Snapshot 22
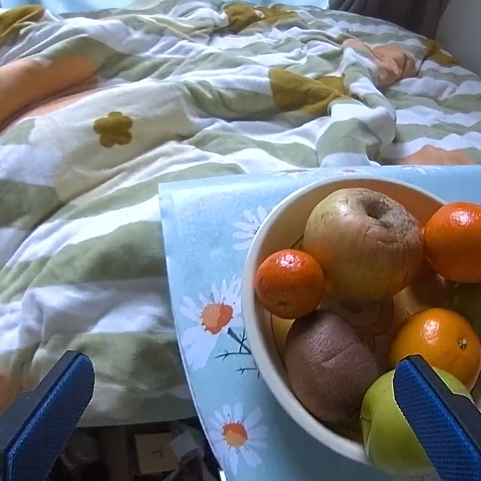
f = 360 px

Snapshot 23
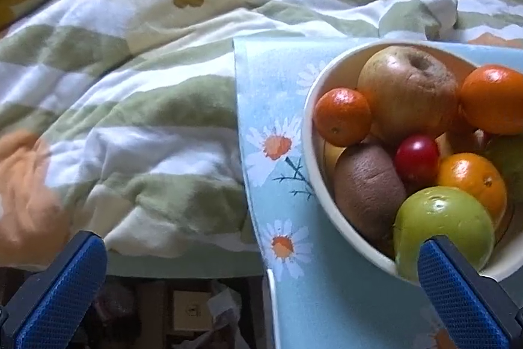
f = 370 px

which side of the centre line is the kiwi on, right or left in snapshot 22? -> right
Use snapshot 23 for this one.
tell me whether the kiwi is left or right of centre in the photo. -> right
